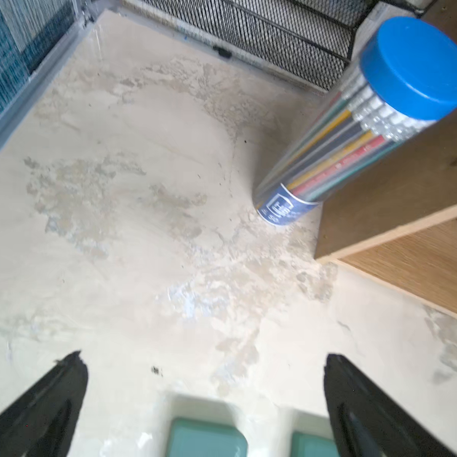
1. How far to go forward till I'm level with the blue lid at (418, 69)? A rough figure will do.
111 millimetres.
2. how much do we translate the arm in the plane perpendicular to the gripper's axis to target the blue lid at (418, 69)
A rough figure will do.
Right by 125 millimetres, up by 96 millimetres.
